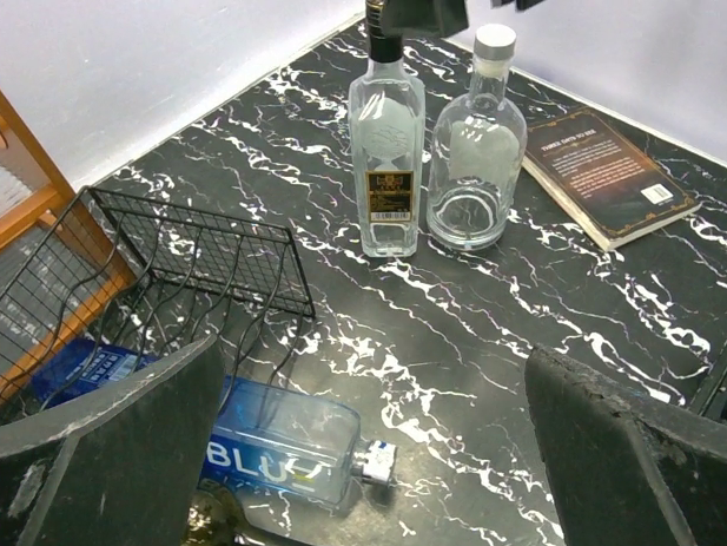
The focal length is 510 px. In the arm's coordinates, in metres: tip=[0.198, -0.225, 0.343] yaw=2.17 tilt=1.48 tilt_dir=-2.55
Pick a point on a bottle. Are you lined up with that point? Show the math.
Bottle: pixel (480, 132)
Where the gripper would land if lowered vertically: (378, 536)
Error right in the picture ≈ 0.096 m
Error up in the picture ≈ 0.314 m
Picture right, in the arm's axes = (cos(yaw), sin(yaw)) = (cos(2.17), sin(2.17)) = (-0.564, 0.826)
Picture up, in the arm's axes = (-sin(yaw), cos(yaw)) = (-0.826, -0.564)
Move = error right × picture right + error up × picture up = 0.096 × (-0.564, 0.826) + 0.314 × (-0.826, -0.564) = (-0.314, -0.098) m
Target = tip + move = (0.198, -0.225) + (-0.314, -0.098) = (-0.116, -0.323) m
Length of the move = √((-0.314)² + (-0.098)²) = 0.329 m
Lined up (within 0.02 m)? 0.329 ≥ 0.02, so no
